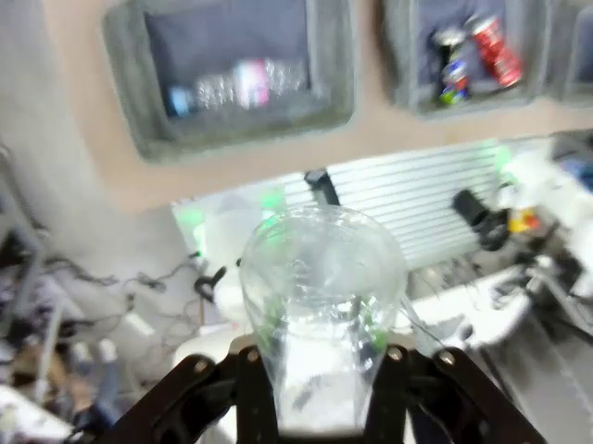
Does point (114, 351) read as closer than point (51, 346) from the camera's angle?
No

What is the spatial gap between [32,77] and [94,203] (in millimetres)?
689

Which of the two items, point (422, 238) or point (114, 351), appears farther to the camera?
point (114, 351)

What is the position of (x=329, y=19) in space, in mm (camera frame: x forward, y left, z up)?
(382, -38, 274)

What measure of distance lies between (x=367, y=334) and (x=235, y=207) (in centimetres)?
62.4

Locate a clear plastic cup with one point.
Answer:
(320, 286)

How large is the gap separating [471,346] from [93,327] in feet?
7.601

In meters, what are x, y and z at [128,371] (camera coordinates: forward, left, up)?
(2.331, 1.421, -1.187)

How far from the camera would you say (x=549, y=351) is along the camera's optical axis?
238.7 centimetres

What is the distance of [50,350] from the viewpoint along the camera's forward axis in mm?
1380

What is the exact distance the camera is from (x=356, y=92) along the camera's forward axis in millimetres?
390

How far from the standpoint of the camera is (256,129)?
43.7cm

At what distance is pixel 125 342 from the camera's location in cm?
209.8

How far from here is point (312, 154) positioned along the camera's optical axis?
1.711 ft

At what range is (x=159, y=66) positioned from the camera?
1.231 ft

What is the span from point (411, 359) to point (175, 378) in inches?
3.06

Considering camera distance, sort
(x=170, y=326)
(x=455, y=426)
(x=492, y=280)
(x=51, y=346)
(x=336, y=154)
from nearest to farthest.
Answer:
(x=455, y=426) < (x=336, y=154) < (x=492, y=280) < (x=51, y=346) < (x=170, y=326)

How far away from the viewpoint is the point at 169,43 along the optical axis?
0.359m
